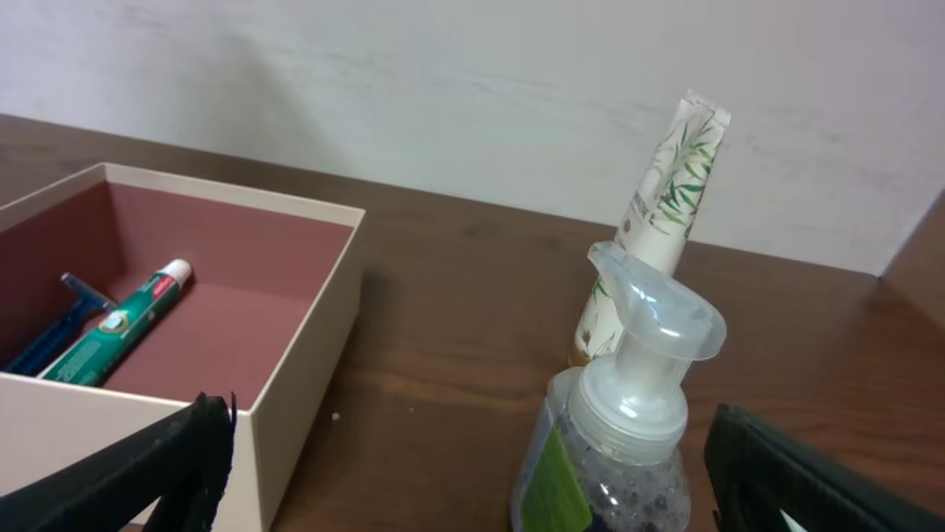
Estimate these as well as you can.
To protect a centred gripper from the green toothpaste tube, on which side should a bumper pad go, left or right?

left

If this photo were printed on thin paper, held up to a light and viewed from the back, on which side would the green toothpaste tube be: left or right?

right

